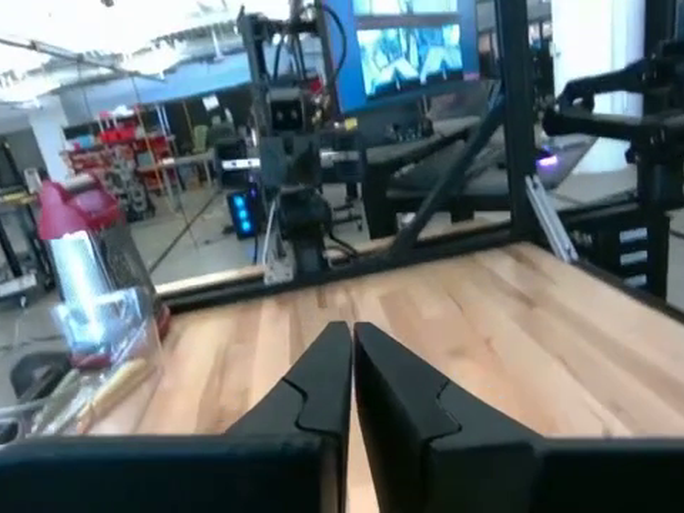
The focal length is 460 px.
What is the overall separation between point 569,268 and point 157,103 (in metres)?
3.51

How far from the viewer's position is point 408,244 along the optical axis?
601 millimetres

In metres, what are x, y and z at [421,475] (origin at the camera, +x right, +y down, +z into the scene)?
(0.010, 0.029, 0.062)

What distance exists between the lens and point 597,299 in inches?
17.40

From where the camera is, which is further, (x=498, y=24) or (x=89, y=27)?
(x=89, y=27)

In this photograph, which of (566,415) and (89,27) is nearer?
(566,415)

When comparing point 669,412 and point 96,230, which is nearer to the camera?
point 669,412

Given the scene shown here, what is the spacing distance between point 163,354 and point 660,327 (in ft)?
1.53

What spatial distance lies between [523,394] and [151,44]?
3671 millimetres

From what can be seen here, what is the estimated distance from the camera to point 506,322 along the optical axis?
0.43 m

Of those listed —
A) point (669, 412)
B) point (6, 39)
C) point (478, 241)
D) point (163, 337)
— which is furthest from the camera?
point (6, 39)

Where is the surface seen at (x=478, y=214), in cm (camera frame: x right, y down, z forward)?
(19.6, -6.1, 68.4)

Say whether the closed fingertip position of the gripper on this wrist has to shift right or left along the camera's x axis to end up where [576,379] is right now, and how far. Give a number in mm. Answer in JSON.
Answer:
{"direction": "right", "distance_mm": 173}

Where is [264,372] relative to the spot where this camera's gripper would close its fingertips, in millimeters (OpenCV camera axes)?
(-75, 89, 317)

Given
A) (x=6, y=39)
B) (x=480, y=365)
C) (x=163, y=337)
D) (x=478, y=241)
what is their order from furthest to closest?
(x=6, y=39), (x=478, y=241), (x=163, y=337), (x=480, y=365)

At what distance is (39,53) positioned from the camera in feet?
10.32

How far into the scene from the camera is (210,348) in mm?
481

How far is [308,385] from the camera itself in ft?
0.24

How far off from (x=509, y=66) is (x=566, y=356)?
397 mm

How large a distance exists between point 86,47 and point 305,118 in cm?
349.9

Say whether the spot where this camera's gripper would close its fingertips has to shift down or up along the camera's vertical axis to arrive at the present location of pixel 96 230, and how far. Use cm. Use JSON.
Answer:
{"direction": "up", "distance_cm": 5.3}

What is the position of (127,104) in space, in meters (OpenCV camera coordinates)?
(-1.613, -1.141, 3.352)

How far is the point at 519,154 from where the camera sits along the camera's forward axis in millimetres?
633

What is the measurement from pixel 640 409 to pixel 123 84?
3.77 meters

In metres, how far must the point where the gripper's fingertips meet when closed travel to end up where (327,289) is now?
0.44

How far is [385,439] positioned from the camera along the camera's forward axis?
0.257ft

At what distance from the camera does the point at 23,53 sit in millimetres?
3125
